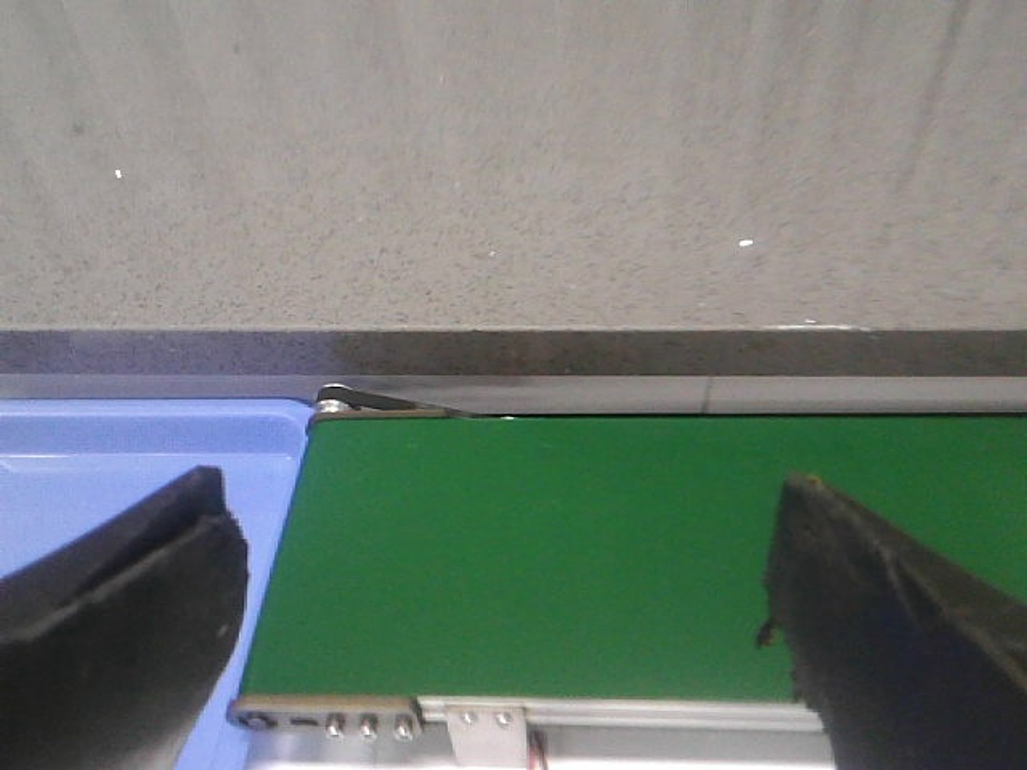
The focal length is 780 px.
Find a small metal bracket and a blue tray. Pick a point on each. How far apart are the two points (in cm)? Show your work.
Small metal bracket: at (490, 737), depth ≈ 34.2 cm
Blue tray: at (81, 461), depth ≈ 51.3 cm
Offset in the image plane ≈ 28.6 cm
Depth offset = 51.3 - 34.2 = 17.1 cm
Total distance = sqrt(offset in the image plane^2 + depth offset^2) = sqrt(28.6^2 + 17.1^2) = 33.3 cm
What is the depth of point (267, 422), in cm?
50.0
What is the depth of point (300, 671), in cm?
33.9
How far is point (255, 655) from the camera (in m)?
0.345
